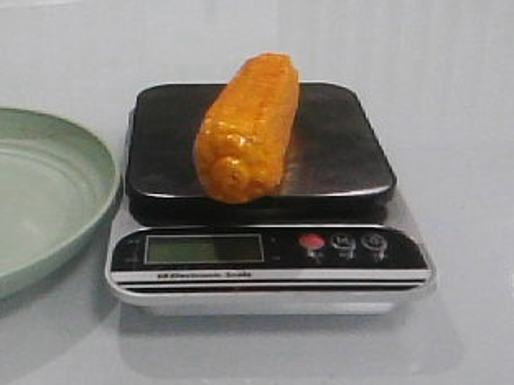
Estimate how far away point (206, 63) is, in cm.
68.4
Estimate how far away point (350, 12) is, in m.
0.804
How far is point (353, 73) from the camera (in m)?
0.650
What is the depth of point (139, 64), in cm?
68.4
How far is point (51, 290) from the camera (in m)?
0.392
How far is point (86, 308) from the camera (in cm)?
38.1
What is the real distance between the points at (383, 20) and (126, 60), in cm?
25.8
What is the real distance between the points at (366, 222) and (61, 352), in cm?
15.6
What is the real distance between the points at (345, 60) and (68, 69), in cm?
23.0
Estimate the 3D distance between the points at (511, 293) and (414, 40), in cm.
37.2
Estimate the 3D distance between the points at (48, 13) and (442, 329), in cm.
55.2
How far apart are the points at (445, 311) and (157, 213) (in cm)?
14.3
